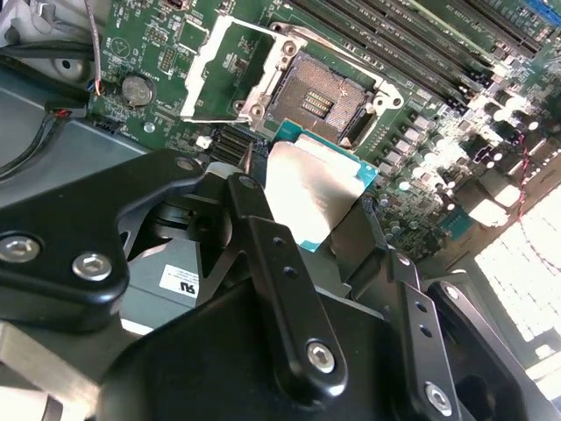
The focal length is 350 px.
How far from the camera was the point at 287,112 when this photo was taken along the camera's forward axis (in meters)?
0.242

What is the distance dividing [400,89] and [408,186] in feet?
0.244

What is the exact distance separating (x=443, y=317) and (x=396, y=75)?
17.2cm

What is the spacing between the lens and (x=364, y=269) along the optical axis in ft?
0.423

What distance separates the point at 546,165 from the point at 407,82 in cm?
11.8

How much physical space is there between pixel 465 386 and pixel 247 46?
211 mm

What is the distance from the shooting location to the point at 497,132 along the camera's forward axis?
0.813ft

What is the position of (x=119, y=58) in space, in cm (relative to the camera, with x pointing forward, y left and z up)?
(22.8, 10.6, 10.0)

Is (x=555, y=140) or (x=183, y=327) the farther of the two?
(x=555, y=140)

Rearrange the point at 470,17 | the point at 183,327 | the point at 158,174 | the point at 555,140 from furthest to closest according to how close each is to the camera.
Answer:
1. the point at 555,140
2. the point at 470,17
3. the point at 158,174
4. the point at 183,327

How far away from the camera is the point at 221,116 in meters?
0.248

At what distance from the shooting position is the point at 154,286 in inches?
7.11

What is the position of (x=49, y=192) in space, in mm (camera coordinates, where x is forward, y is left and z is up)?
(73, 49, 3)

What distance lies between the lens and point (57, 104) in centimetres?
23.6

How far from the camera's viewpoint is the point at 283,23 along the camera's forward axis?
0.212m

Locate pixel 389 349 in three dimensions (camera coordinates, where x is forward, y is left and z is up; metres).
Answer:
(0.082, -0.026, -0.033)

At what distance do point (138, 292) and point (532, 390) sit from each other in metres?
0.160

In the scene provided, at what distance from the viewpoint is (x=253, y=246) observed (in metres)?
0.083

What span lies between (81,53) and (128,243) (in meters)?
0.211

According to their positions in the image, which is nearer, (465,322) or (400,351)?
(400,351)

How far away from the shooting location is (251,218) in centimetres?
9.1

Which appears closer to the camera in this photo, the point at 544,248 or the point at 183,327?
the point at 183,327

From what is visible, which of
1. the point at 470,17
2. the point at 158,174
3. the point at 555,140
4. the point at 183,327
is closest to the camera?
the point at 183,327
